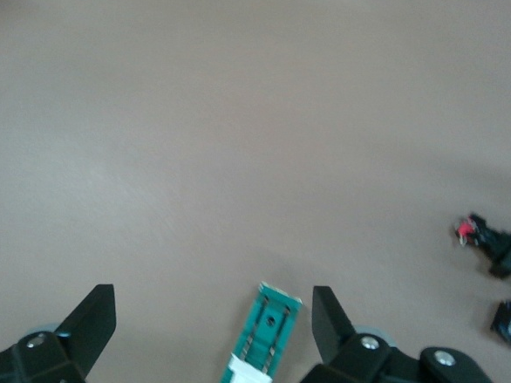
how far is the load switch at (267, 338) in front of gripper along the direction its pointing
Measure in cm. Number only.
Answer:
13.3
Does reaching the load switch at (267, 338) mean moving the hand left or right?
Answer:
right
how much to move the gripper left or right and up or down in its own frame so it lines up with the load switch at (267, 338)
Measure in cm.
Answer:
4.0 to the right, 9.6 down
